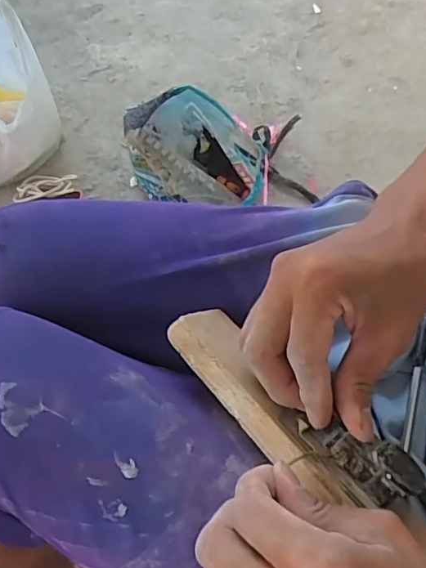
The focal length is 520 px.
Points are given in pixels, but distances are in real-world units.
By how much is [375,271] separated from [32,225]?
23.0cm

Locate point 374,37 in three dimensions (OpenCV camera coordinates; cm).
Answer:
(37.8, -58.2, 126.0)

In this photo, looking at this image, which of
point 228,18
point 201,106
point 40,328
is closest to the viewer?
point 40,328

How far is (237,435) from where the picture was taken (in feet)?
0.99

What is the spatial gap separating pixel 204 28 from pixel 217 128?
0.55 metres

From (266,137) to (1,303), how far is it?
735mm

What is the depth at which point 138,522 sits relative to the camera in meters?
0.27

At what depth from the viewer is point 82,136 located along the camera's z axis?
1.02 m

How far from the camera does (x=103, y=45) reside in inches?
45.30

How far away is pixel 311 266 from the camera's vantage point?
0.25 meters

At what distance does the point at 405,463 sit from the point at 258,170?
56.8 centimetres

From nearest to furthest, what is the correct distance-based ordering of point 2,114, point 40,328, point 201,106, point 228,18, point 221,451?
point 221,451, point 40,328, point 201,106, point 2,114, point 228,18

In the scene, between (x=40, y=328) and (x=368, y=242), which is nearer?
(x=368, y=242)

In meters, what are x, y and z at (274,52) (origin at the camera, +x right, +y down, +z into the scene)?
(0.138, -0.526, 1.203)

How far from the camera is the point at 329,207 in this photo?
0.40 meters

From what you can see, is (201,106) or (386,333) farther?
(201,106)

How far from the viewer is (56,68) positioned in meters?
1.10

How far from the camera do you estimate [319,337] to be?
0.26 meters

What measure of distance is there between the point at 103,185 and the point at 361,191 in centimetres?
67.1

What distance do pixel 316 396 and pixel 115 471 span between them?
4.41 inches

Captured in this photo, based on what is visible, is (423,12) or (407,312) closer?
(407,312)

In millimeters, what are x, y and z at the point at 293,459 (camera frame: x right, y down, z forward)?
(42, 92, 277)

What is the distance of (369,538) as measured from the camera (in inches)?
9.07
